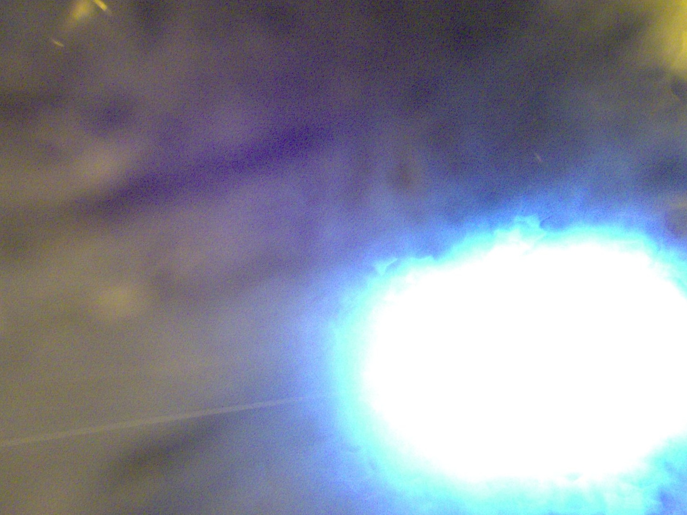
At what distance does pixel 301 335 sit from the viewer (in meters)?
6.63

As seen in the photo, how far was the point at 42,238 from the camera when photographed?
5402mm

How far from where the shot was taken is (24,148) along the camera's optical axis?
528 cm

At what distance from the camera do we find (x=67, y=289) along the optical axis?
18.0ft

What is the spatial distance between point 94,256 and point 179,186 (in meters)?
1.25

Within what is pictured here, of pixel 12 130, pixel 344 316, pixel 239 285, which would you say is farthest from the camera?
pixel 344 316

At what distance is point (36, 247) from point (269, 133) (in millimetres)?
3002

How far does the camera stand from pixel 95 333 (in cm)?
552

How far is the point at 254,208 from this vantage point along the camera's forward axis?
6.52 m

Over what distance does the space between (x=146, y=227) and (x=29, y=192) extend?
3.95 feet

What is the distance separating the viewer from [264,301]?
6.46 meters

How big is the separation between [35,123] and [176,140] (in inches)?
56.1

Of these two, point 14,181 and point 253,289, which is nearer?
point 14,181

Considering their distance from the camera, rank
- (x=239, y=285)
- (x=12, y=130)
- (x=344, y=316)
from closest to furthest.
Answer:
1. (x=12, y=130)
2. (x=239, y=285)
3. (x=344, y=316)

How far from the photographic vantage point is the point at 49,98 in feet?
17.5

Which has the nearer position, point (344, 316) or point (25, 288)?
point (25, 288)

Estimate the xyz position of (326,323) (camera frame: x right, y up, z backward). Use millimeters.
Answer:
(-240, -915, -6785)

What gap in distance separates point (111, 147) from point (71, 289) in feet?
5.34

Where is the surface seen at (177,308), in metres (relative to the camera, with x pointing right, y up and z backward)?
(-2.05, -0.61, -5.95)

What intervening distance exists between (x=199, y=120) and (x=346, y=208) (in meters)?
2.35

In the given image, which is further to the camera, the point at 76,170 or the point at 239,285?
the point at 239,285

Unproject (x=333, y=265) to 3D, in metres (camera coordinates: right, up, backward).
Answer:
(-0.14, -0.12, -6.98)

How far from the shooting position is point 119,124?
18.5ft
